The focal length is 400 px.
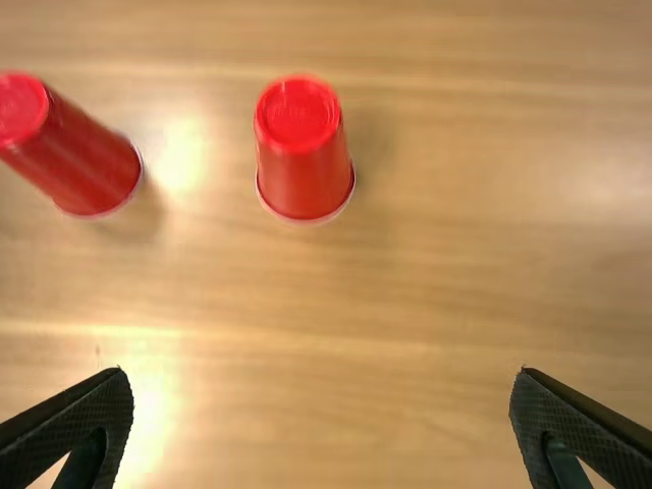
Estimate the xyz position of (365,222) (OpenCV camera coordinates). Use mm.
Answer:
(43, -22, 377)

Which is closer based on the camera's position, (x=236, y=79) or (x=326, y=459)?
(x=326, y=459)

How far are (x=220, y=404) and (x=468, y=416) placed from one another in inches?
8.40

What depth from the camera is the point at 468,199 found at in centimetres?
38.1

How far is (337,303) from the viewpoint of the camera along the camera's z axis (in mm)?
360

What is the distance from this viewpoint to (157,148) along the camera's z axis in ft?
1.301

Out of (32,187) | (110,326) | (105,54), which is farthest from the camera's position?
(105,54)

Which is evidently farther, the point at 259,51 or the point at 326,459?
the point at 259,51

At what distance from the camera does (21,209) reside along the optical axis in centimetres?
38.3

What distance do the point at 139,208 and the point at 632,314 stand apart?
18.52 inches

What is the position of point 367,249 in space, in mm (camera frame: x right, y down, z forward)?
(45, 3, 371)

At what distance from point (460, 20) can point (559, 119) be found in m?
0.151

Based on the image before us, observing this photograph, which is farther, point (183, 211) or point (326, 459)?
point (183, 211)

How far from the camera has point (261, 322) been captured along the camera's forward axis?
35.6 cm

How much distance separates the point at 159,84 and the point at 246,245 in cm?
20.1

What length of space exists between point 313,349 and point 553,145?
0.312 metres

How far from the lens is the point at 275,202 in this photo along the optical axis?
0.360m

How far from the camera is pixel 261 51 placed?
421 mm

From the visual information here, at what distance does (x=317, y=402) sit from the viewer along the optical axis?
1.116 ft

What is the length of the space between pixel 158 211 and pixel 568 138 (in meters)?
0.415

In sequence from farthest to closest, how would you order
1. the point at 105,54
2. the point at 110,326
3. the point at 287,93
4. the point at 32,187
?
the point at 105,54 → the point at 32,187 → the point at 110,326 → the point at 287,93

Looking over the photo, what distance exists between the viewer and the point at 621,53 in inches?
16.40

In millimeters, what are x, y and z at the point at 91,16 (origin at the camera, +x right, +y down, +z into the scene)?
(-253, -255, 433)
